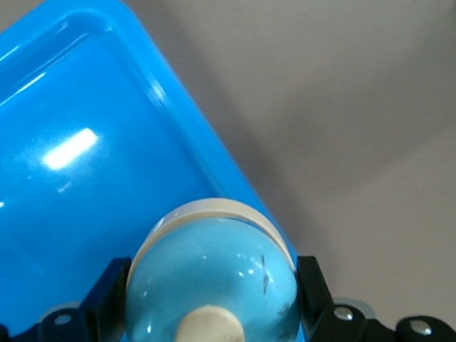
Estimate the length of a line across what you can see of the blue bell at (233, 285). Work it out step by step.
True size ≈ 5.7 cm
Endpoints: (126, 285), (296, 285)
Size in the image = 296 − 126 = 170 px
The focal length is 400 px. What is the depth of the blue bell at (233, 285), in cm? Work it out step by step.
Depth = focal length × true size / size in the image = 400 × 5.7 / 170 = 13.4 cm
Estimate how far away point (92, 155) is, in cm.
26.7
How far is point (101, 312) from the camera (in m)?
0.120
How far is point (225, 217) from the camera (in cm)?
14.4
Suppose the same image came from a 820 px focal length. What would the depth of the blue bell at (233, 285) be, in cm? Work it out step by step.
Depth = focal length × true size / size in the image = 820 × 5.7 / 170 = 27.5 cm
